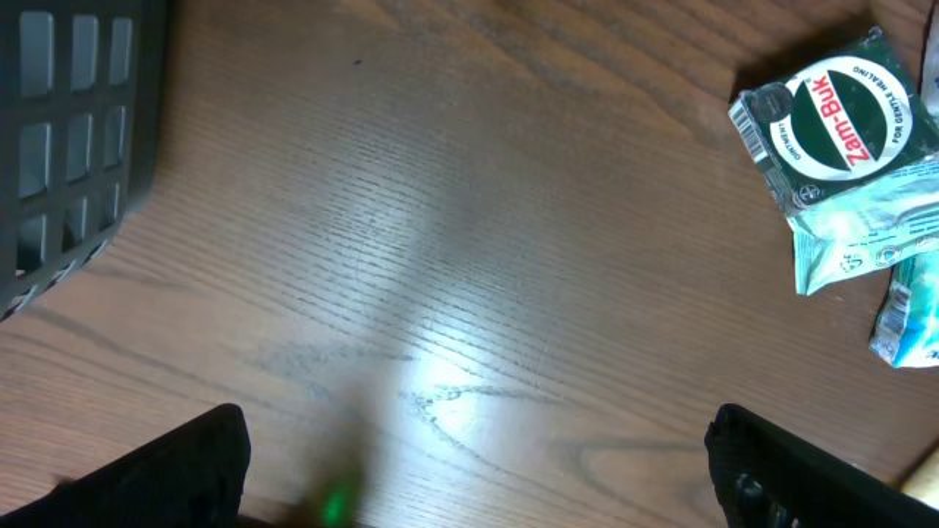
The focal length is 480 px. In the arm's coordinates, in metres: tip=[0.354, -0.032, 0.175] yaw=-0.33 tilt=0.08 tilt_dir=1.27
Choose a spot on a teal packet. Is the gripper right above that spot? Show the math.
Teal packet: at (904, 342)
Going straight down, the gripper lands at: (472, 205)
Error right in the picture ~ 0.242 m
Error up in the picture ~ -0.069 m
Picture right, in the arm's axes = (cos(yaw), sin(yaw)) = (cos(-0.33), sin(-0.33)) = (0.946, -0.324)
Picture up, in the arm's axes = (-sin(yaw), cos(yaw)) = (0.324, 0.946)
Move = error right * picture right + error up * picture up = 0.242 * (0.946, -0.324) + (-0.069) * (0.324, 0.946) = (0.207, -0.144) m
New position = tip + move = (0.354, -0.032) + (0.207, -0.144) = (0.561, -0.176) m
Distance to move = sqrt(0.207**2 + (-0.144)**2) = 0.252 m
Lined up (within 0.02 m)? 0.252 >= 0.02, so no
